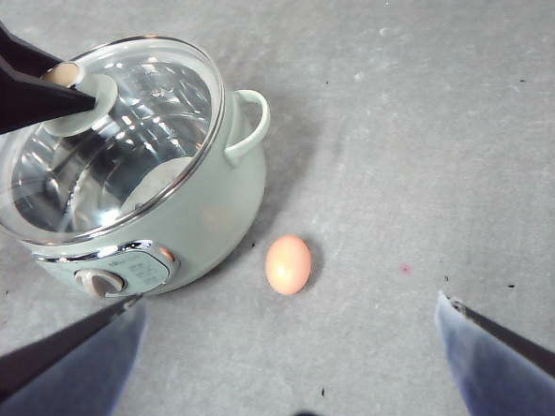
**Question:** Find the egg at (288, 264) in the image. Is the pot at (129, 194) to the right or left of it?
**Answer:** Left

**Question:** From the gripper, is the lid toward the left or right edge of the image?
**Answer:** Left

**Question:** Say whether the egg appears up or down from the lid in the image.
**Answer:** Down

